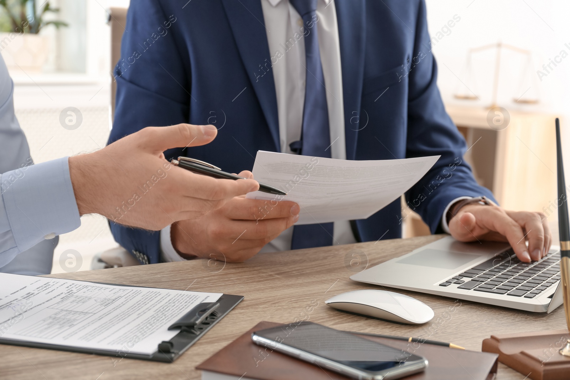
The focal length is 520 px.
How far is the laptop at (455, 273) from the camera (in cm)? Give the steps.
Edge pixels: (350, 276), (562, 295)
True span ≈ 33.4 cm
Apparent span = sqrt((562 - 350)^2 + (295 - 276)^2) = 213 px
Distance from the camera = focal length * true span / apparent span = 520 * 33.4 / 213 = 81.5 cm
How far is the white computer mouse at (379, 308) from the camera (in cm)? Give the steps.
Edge pixels: (334, 296), (433, 317)
True span ≈ 12.9 cm
Apparent span = sqrt((433 - 334)^2 + (317 - 296)^2) = 101 px
Distance from the camera = focal length * true span / apparent span = 520 * 12.9 / 101 = 66.4 cm
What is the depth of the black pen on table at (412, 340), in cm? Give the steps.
Edge pixels: (346, 331), (465, 348)
True span ≈ 13.2 cm
Apparent span = sqrt((465 - 346)^2 + (348 - 331)^2) = 120 px
Distance from the camera = focal length * true span / apparent span = 520 * 13.2 / 120 = 57.2 cm
